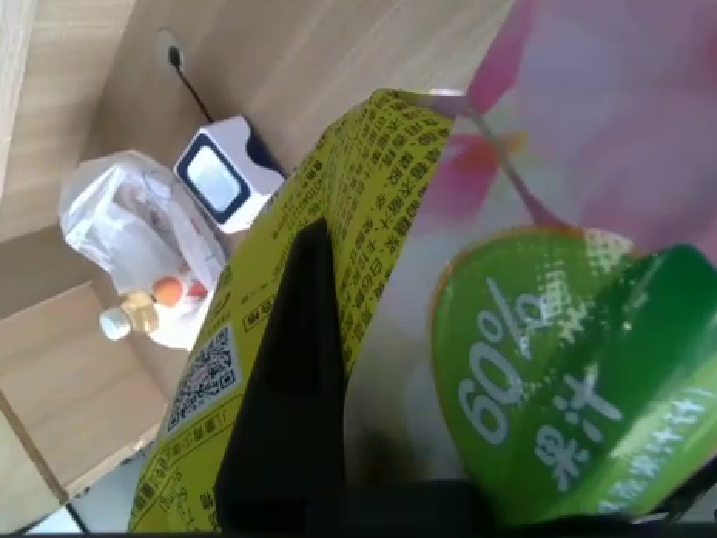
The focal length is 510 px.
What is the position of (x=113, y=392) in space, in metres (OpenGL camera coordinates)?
(-0.481, -0.242, -0.939)

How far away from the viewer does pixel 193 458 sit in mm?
98

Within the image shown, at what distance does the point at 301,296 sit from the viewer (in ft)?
0.295

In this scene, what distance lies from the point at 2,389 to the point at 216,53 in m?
0.703

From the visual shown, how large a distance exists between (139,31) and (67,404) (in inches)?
26.34

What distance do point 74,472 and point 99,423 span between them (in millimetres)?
93

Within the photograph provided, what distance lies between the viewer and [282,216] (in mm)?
118

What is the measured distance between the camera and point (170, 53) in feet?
1.975

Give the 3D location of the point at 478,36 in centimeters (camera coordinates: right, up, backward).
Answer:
(9.3, 18.3, -40.4)

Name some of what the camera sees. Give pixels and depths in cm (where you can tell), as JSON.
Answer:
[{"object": "pouch", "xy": [558, 302]}, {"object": "shopping bag", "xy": [134, 225], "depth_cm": 75.6}]

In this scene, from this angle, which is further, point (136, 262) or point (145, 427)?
point (145, 427)

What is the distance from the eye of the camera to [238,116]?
565 millimetres

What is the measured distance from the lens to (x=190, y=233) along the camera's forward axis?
0.636 metres

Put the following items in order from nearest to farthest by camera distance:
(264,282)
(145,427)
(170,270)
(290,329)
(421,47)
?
(290,329)
(264,282)
(421,47)
(170,270)
(145,427)

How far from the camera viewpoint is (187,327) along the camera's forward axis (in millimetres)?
667

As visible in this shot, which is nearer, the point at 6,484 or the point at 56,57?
the point at 56,57

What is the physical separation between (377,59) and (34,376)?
0.827 meters

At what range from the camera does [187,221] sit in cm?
63.7
